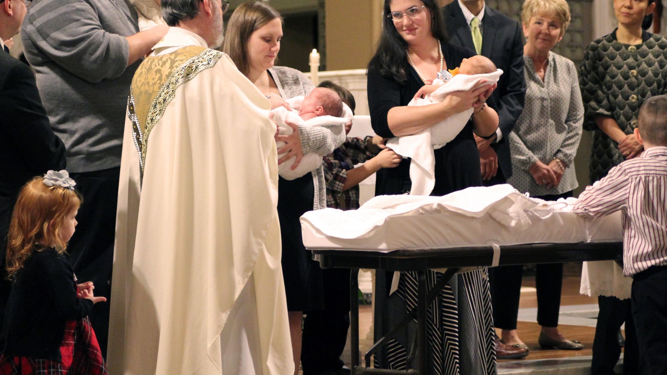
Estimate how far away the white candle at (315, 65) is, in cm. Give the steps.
Edge pixels: (316, 49), (315, 86)
Real size ≈ 21.9 cm
Size in the image = √((316 - 315)² + (86 - 49)²) = 37 px
Focal length ≈ 1860 px
Depth = focal length × real size / size in the image = 1860 × 21.9 / 37 = 1100.9 cm
